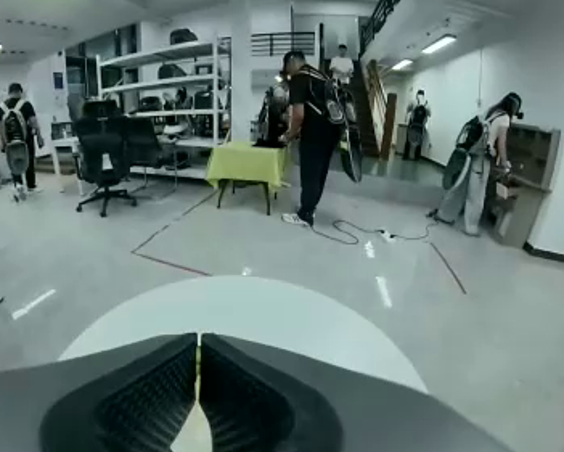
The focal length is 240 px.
**Find the depth of the surface at 89,153.**
That's 180 cm.

**Find the depth of the surface at 155,142.**
That's 247 cm.

**Find the depth of the surface at 100,20.**
That's 270 cm.

**Find the depth of the surface at 36,341.**
That's 76 cm.

**Find the depth of the surface at 261,145.**
That's 259 cm.

**Find the depth of the surface at 185,222.**
That's 223 cm.

**Please compute the straight-line distance between the surface at 185,222 and the surface at 100,20.**
Close to 430 cm.

**Where along the depth axis is the surface at 278,203, counting from the camera?**
296 cm from the camera.

